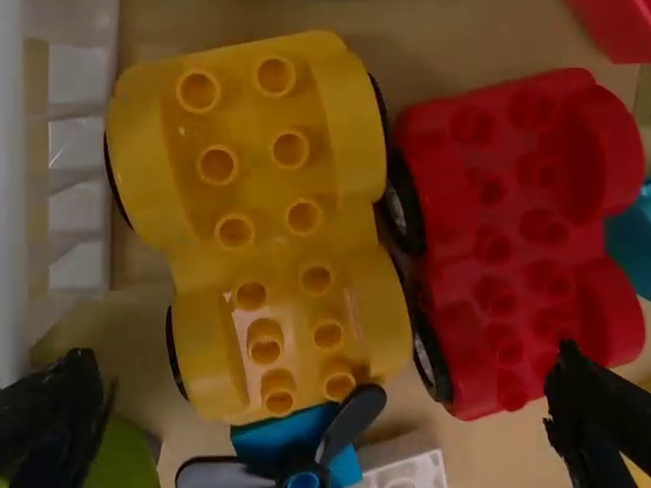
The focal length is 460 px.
[request] Looking at the image, is the blue block located at <264, 444> situated on the gripper's left or right?
[reply] Left
[request] How much reach is still needed along the approach axis to get level with the black propeller located at <305, 469> (mm)? Roughly is fine.
[reply] 9 mm
[request] How far ahead along the tool axis is the blue block located at <264, 444> from the TCP (mm)? Roughly is fine.
[reply] 14 mm
[request] Is the black propeller located at <305, 469> left or right of the gripper, and by how much (mm)? Roughly is fine.
[reply] 4 mm left
